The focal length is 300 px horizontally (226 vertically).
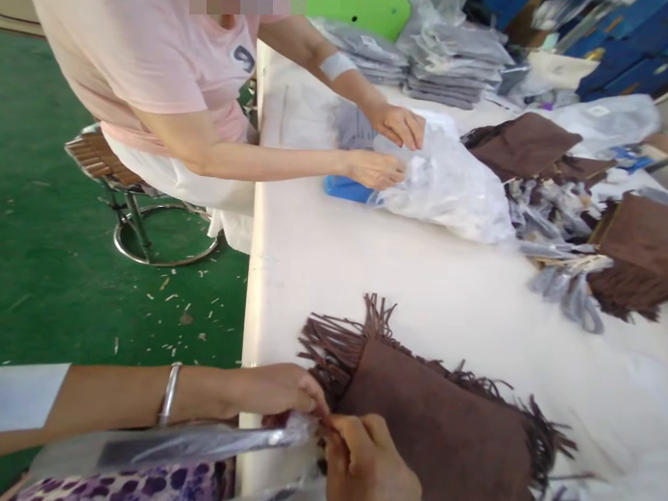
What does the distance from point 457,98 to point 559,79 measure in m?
0.603

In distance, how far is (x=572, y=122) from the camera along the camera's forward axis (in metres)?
1.079

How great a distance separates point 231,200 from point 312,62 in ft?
1.415

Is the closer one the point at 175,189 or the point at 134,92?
the point at 134,92

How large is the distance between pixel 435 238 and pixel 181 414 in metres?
0.548

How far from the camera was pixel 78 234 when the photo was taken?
3.652 ft

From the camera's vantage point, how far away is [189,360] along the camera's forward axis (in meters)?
1.028

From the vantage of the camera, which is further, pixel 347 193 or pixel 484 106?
pixel 484 106

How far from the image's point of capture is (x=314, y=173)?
1.470 feet

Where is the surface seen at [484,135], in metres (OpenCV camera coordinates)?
(0.420, -0.428, 0.818)

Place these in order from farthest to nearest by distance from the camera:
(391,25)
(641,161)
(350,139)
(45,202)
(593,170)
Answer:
(641,161)
(45,202)
(391,25)
(593,170)
(350,139)

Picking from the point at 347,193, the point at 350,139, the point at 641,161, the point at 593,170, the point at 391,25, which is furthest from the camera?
the point at 641,161

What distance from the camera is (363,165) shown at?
1.499 feet

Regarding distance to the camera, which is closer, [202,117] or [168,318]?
[202,117]

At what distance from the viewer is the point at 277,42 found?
1.689 ft

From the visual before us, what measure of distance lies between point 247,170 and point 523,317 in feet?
1.978

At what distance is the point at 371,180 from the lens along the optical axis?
0.472 metres

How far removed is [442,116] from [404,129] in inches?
21.16

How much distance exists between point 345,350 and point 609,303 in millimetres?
671

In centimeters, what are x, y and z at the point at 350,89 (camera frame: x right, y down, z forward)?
(3.1, -39.6, 52.5)

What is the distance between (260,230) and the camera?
0.510 meters

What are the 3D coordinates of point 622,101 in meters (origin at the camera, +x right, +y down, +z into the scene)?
(1.040, -0.715, 1.057)

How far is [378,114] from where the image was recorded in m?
0.494
